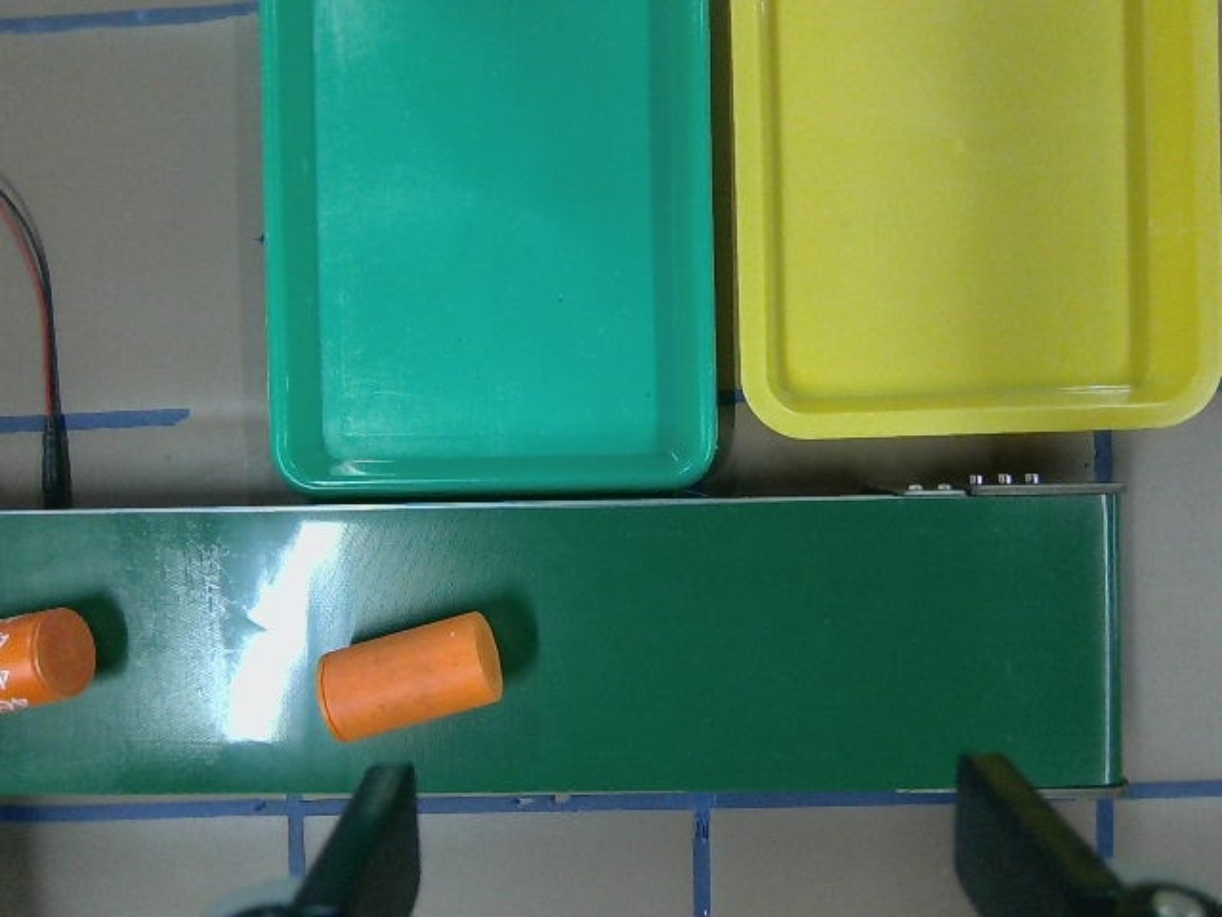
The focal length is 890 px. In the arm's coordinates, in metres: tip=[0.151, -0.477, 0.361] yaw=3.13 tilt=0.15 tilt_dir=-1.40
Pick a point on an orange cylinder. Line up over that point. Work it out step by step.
Orange cylinder: at (413, 677)
Spot straight below the gripper: (658, 591)
Error right in the picture ≈ -0.122 m
Error up in the picture ≈ -0.037 m
Picture right, in the arm's axes = (cos(yaw), sin(yaw)) = (cos(3.13), sin(3.13)) = (-1.000, 0.012)
Picture up, in the arm's axes = (-sin(yaw), cos(yaw)) = (-0.012, -1.000)
Move = error right × picture right + error up × picture up = -0.122 × (-1.000, 0.012) + (-0.037) × (-0.012, -1.000) = (0.122, 0.036) m
Goal = tip + move = (0.151, -0.477) + (0.122, 0.036) = (0.273, -0.441) m
Distance to move = √(0.122² + 0.036²) = 0.127 m
Lined up already (within 0.02 m)? 0.127 ≥ 0.02, so no
